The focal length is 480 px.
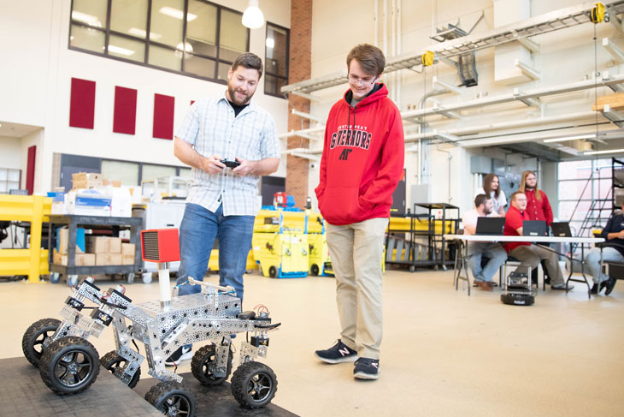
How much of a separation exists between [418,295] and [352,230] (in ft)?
9.54

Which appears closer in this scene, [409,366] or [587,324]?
[409,366]

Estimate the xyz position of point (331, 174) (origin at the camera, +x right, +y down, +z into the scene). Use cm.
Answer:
(9, -16, 226)

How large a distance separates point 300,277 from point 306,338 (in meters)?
3.78

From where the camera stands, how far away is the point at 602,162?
1573 centimetres

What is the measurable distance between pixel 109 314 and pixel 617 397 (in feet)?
6.19

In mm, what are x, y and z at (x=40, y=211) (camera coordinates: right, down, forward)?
(-3079, 29, 5326)

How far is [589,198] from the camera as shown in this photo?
16.0 m

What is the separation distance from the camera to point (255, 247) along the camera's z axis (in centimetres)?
698

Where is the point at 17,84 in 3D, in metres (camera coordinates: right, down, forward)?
(-5.87, -2.47, 9.28)

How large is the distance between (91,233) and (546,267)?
5.70m

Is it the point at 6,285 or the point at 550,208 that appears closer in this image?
the point at 6,285

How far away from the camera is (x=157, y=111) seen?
1110cm

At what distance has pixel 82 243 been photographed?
5.17 metres

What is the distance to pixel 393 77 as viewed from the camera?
36.9ft

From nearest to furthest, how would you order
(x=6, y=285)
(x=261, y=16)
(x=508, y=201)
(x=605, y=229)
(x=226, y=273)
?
(x=226, y=273), (x=6, y=285), (x=605, y=229), (x=261, y=16), (x=508, y=201)

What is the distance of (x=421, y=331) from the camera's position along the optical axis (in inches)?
122

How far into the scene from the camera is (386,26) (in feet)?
37.4

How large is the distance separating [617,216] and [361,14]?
844 cm

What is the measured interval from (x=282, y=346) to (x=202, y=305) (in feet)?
4.39

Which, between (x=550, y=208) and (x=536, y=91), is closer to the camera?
(x=550, y=208)

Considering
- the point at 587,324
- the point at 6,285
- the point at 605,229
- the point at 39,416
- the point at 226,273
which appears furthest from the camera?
the point at 605,229

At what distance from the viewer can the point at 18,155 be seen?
11000 mm
